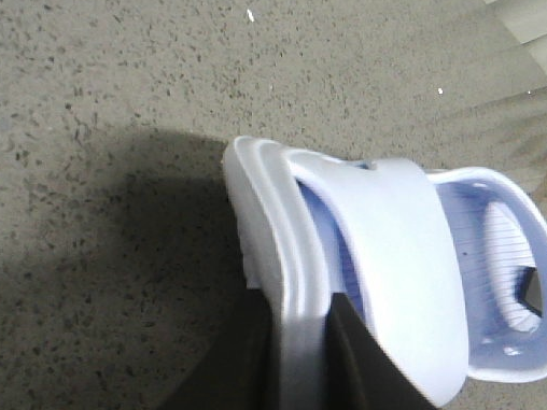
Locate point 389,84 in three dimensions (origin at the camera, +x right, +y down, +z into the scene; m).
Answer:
(0.076, -0.079, 0.343)

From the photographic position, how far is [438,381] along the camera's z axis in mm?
169

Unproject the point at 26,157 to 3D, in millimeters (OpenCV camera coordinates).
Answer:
(-69, -13, 152)

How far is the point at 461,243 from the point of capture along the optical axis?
254 mm

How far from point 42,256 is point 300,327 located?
0.09m

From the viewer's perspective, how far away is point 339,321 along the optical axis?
99 mm

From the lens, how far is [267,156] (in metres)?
0.14

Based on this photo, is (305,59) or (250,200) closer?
(250,200)

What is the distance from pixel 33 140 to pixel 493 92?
0.48 metres

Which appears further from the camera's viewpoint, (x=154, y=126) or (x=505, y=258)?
(x=505, y=258)

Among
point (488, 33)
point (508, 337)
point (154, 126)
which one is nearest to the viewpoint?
point (154, 126)

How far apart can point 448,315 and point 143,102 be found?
4.92 inches

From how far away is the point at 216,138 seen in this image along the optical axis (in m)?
0.21

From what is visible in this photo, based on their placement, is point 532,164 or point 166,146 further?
point 532,164

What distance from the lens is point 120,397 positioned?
0.16 m

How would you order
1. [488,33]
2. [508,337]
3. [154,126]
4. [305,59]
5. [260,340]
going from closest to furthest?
[260,340] → [154,126] → [508,337] → [305,59] → [488,33]

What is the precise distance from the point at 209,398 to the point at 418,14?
1.297 ft

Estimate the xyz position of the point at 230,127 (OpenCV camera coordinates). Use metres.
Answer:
(-0.017, -0.032, 0.218)

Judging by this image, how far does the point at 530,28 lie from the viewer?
0.63m

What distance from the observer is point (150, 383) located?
0.17m

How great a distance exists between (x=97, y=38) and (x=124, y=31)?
1.2 cm

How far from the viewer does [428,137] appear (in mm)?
377

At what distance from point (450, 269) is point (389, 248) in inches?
1.24
